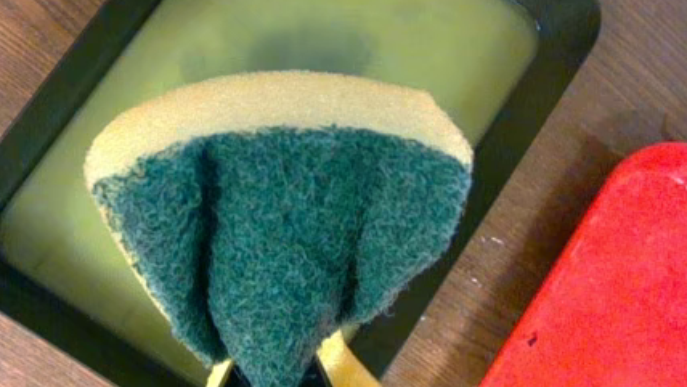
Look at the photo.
checking depth order, the surface at x=386, y=248 or the surface at x=488, y=386 nearer the camera?
The surface at x=386, y=248.
depth of the surface at x=588, y=305
30.2 cm.
Which of the surface at x=260, y=264 and the surface at x=23, y=280 is at the front, depth-wise?
The surface at x=260, y=264.
The surface at x=42, y=113 is how far from the camera?
20.4 cm.
Compute the depth of the surface at x=230, y=23 in camera coordinates.
25.1 cm.
Between the surface at x=260, y=264 and the surface at x=42, y=113, what's the distance?
18.2 cm.
